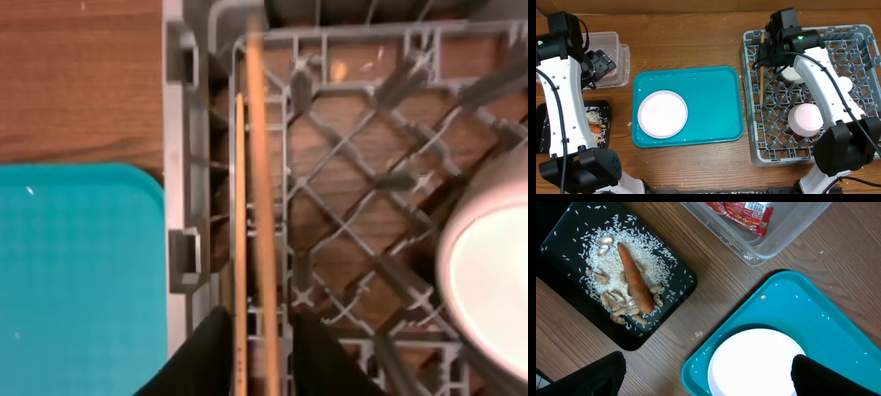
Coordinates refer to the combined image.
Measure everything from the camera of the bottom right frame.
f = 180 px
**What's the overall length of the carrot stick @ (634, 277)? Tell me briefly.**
That's around 0.126 m.

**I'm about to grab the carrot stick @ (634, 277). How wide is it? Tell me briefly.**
Around 0.024 m, I'd say.

